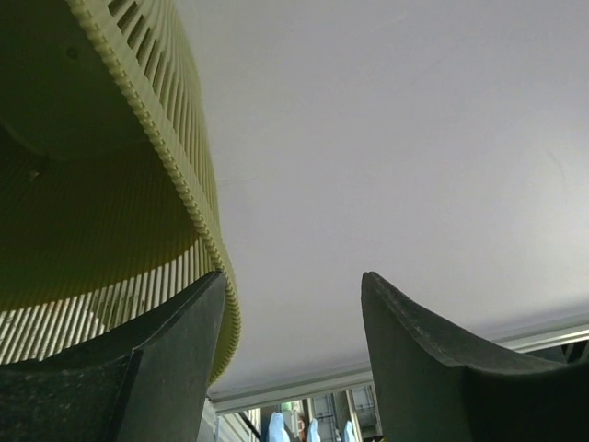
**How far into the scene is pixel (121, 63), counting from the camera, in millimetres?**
about 104 mm

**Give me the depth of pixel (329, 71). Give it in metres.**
about 0.407 m

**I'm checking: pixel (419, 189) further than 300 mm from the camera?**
yes

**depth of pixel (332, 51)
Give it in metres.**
about 0.396 m

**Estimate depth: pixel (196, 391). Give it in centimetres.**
about 10.8 cm

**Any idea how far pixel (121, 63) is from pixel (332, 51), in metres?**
about 0.330 m

